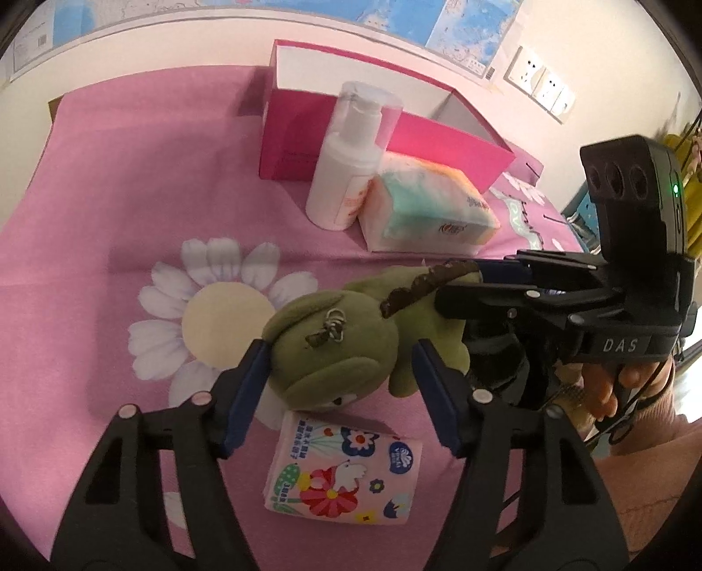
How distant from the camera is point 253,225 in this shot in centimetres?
19.7

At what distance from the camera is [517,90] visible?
0.351 metres

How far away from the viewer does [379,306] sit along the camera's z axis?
0.120 metres

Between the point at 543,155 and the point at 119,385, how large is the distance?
84.9 cm

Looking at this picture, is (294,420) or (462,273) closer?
(294,420)

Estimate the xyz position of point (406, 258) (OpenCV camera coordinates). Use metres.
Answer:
(0.055, -0.015, 0.220)

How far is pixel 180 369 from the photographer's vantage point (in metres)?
0.127

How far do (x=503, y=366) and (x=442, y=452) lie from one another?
69mm

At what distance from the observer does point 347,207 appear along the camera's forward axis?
0.201 meters

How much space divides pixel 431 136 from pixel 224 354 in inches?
9.59

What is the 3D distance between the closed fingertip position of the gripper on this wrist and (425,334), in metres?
0.043

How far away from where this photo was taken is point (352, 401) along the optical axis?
0.110m

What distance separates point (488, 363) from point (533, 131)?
59.1cm

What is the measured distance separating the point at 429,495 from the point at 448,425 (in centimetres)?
10.9

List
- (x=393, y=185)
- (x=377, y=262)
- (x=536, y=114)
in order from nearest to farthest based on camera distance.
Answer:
1. (x=393, y=185)
2. (x=377, y=262)
3. (x=536, y=114)

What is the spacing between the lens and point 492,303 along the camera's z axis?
0.110 meters

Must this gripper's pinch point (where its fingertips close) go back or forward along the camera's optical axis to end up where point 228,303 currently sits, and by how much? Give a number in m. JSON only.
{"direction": "forward", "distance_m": 0.028}

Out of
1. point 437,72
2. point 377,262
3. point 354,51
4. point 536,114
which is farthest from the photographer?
point 536,114

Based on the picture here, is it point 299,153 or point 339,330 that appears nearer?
point 339,330

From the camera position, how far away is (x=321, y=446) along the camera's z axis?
0.349 feet

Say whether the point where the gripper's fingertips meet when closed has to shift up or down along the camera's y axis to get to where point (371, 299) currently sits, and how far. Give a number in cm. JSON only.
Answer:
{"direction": "up", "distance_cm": 2.4}

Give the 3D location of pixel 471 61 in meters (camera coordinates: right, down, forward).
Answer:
(0.224, -0.366, 0.309)

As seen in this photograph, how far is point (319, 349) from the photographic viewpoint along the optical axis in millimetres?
100

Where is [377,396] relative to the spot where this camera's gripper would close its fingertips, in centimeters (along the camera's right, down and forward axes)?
(2.4, 4.0, 2.4)

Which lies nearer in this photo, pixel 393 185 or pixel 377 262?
pixel 393 185

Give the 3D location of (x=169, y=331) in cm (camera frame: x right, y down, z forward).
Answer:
(-10.3, 3.3, 13.6)

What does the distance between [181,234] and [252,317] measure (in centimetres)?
8.5
